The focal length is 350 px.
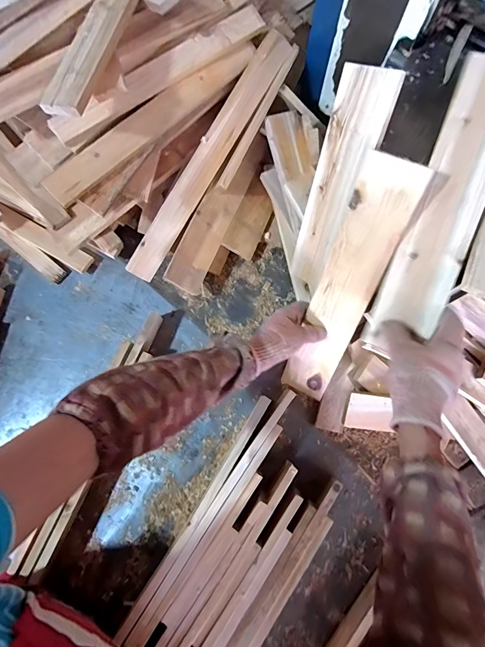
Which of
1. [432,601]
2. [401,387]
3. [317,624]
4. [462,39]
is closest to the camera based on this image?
[432,601]

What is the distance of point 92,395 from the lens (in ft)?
1.162

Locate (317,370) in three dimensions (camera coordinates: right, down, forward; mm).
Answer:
(129, 82, 599)

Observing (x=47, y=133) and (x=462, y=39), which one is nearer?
(x=462, y=39)

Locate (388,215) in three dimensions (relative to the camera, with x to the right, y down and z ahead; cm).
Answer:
(18.8, -13.9, 44.7)

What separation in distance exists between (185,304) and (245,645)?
0.556 meters

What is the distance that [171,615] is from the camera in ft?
1.678

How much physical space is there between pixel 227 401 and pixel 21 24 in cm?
67.9

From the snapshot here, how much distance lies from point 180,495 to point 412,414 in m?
0.434

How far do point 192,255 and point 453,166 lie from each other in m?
0.424

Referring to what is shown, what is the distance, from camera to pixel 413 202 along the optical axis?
1.407 feet

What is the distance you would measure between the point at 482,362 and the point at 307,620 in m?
0.509

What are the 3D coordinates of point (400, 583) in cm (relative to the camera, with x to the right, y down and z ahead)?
(14.5, 23.8, 31.9)

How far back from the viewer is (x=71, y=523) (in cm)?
60.6

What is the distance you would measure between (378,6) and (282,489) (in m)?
0.727

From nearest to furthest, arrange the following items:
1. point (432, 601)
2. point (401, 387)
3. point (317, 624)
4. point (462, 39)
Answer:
1. point (432, 601)
2. point (401, 387)
3. point (462, 39)
4. point (317, 624)

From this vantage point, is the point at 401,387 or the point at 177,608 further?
the point at 177,608

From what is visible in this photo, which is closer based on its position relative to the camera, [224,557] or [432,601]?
[432,601]

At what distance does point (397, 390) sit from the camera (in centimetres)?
39.9

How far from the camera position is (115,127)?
1.880 ft

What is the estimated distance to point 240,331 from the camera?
26.90 inches

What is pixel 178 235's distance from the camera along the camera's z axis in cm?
65.0

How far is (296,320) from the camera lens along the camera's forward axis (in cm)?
55.3
